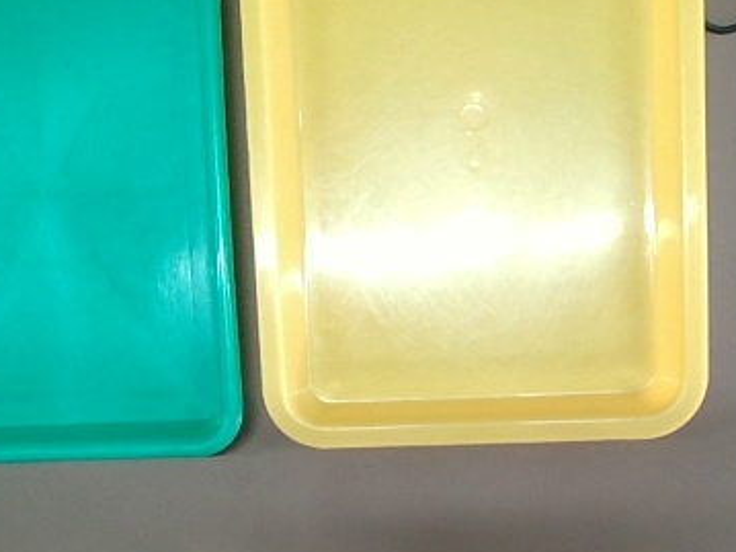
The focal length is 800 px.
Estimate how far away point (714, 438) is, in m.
0.49
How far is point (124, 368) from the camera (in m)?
0.51
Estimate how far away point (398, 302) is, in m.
0.49
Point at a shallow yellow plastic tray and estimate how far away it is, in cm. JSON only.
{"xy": [474, 66], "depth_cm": 47.9}
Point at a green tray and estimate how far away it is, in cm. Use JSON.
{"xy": [17, 52], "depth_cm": 49.4}
